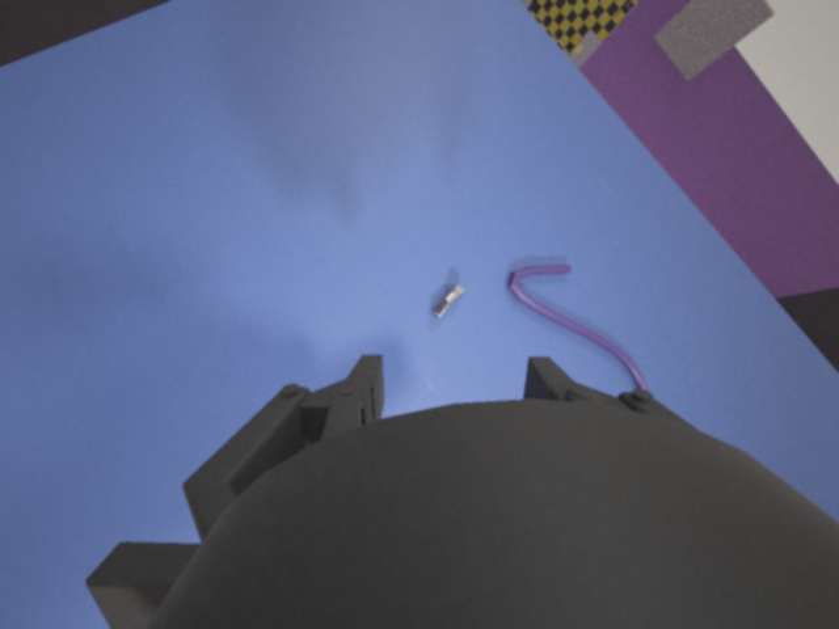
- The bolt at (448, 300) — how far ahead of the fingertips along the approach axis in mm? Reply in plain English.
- About 88 mm along the axis.
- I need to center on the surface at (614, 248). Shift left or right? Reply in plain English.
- The answer is right.
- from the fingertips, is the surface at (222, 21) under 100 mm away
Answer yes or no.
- No
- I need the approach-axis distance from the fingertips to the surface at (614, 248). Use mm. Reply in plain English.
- Close to 183 mm.
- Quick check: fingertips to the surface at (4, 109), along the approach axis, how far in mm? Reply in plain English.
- It's 60 mm.
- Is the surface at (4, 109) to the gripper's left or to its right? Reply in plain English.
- Left, that's it.
